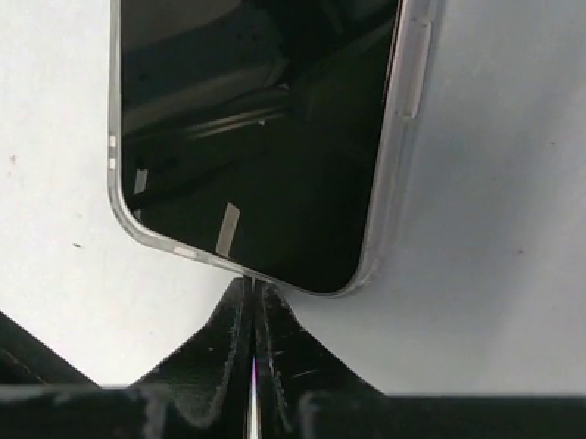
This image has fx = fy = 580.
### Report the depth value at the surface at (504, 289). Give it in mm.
About 129 millimeters

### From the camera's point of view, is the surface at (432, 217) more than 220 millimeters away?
No

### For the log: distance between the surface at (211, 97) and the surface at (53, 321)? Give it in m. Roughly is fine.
About 0.10 meters

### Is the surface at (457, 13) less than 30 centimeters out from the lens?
Yes

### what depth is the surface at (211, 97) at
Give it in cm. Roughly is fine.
About 14 centimeters

